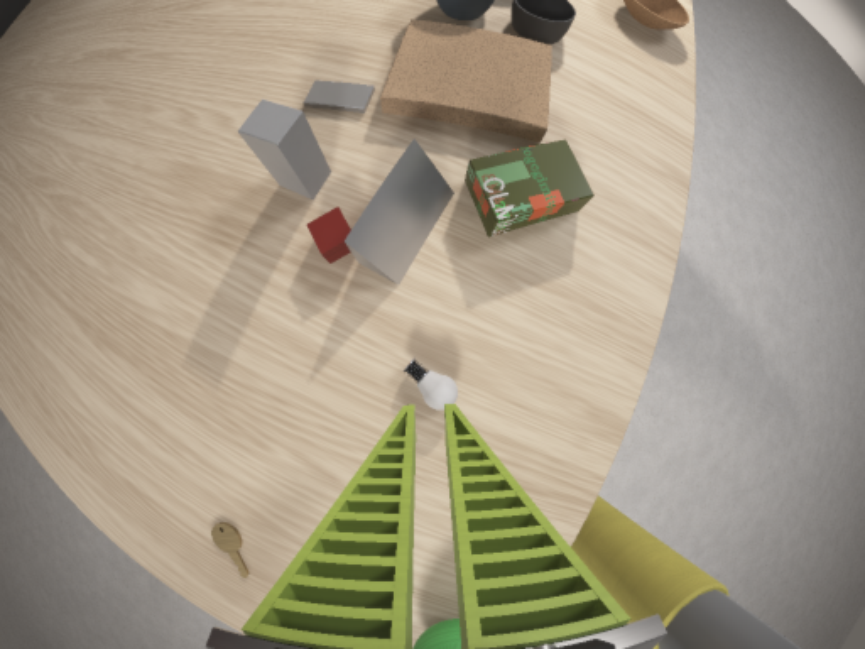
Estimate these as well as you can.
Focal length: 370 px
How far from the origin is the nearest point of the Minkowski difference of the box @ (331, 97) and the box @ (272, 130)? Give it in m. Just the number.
0.048
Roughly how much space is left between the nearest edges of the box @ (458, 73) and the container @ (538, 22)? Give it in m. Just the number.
0.019
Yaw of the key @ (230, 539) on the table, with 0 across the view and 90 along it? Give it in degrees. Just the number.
81
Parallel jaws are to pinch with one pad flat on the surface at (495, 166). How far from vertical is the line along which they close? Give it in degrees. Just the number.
0
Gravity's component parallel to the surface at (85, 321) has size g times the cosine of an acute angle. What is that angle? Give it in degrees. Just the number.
90
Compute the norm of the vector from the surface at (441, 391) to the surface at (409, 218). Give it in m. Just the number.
0.105
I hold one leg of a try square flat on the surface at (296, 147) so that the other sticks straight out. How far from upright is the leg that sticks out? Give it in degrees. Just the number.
90
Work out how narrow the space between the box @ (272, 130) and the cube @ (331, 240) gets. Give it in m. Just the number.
0.026
